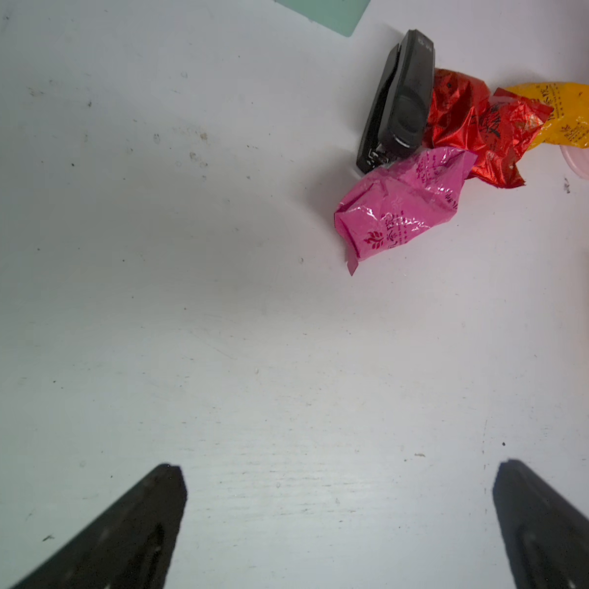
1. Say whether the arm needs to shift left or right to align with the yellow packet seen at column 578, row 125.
Right
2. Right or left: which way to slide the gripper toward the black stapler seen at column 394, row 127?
Right
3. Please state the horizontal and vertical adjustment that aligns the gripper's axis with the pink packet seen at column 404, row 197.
Right by 1.6in, up by 1.6in
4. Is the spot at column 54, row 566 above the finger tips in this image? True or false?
False
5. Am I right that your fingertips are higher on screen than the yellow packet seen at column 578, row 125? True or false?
False
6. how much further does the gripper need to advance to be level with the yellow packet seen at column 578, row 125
Roughly 10.7in
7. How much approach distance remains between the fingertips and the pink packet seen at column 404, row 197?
Roughly 6.1in
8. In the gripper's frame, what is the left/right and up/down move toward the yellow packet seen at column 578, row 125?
Right by 8.5in, up by 3.1in
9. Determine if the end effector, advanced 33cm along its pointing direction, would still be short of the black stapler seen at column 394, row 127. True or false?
False
